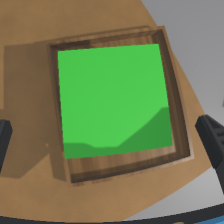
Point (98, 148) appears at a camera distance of 125 millimeters.
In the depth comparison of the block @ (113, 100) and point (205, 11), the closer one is the block @ (113, 100).
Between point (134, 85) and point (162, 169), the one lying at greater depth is point (162, 169).
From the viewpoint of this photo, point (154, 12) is 207 millimeters away.
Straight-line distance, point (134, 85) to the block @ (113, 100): 16 millimeters.
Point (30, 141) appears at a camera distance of 183 millimeters.
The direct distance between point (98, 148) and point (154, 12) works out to 153 millimeters.
